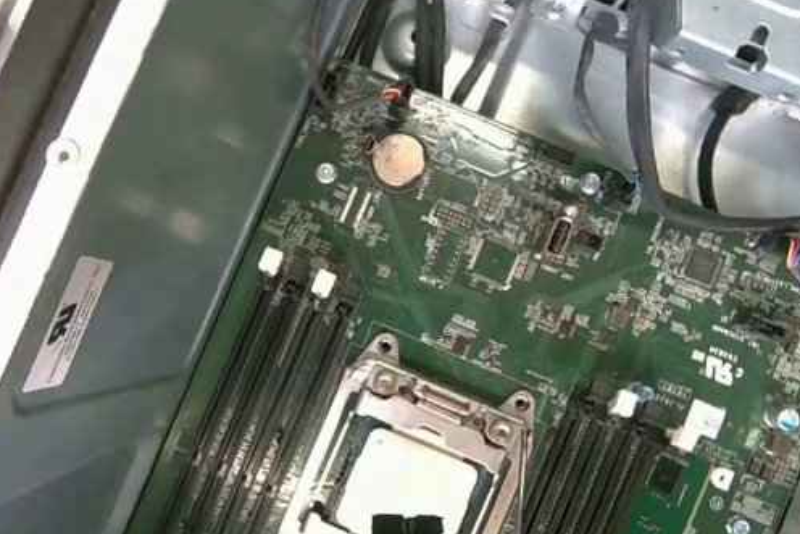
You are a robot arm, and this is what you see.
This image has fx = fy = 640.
- How much distance separates the camera from the round coin battery? Roughly is fine.
- 24cm
- What does the round coin battery measure across? Roughly is fine.
- 2cm
- Distance from the cpu cover seen at (502,428) to the round coin battery seen at (397,155)? Roughly is fine.
- 11cm
